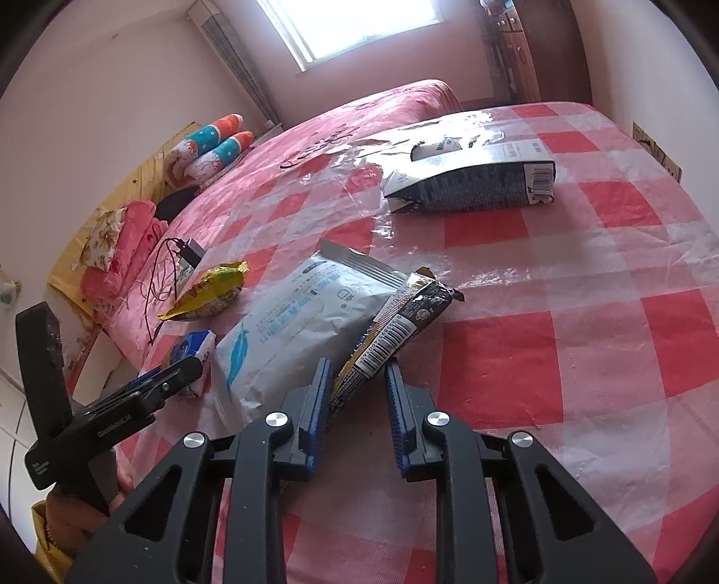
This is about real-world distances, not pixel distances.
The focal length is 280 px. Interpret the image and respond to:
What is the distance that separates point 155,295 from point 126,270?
2.539 ft

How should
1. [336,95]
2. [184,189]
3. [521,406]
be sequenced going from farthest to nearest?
[336,95] → [184,189] → [521,406]

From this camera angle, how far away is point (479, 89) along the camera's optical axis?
5.577ft

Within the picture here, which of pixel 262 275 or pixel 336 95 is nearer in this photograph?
pixel 262 275

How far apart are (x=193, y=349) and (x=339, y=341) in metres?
0.131

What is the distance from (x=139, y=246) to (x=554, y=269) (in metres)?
1.847

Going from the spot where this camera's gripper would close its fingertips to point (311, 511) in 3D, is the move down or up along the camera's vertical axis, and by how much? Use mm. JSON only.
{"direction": "down", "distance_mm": 65}

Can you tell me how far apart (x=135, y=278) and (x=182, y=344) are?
1.535 m

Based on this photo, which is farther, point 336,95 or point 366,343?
point 336,95

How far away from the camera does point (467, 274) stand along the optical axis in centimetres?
15.1

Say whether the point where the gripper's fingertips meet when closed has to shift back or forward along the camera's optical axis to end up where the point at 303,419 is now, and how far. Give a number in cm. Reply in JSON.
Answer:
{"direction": "back", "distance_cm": 4.9}

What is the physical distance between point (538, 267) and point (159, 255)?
5.068 ft

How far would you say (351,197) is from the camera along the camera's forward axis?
27.1 centimetres

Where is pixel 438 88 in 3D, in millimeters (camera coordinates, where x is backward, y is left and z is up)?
(-1021, -367, 1006)

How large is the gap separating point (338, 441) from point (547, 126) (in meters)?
0.358

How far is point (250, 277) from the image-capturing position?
0.260 metres

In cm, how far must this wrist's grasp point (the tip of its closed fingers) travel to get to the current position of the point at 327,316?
3.7

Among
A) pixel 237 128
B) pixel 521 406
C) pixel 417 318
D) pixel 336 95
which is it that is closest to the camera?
pixel 521 406

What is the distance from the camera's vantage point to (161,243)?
4.208ft

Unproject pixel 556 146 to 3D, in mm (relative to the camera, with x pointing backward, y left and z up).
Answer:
(-189, -187, 145)

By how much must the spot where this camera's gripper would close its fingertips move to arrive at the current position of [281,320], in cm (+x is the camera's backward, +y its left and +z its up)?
(-2.9, 4.8, 2.3)

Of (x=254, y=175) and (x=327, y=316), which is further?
(x=254, y=175)

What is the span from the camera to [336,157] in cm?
38.0

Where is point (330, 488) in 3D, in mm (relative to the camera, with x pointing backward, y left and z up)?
(-107, 15, -89)

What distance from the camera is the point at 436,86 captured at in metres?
1.033

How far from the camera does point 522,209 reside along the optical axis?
0.529 feet

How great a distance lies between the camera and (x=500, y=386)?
0.346 feet
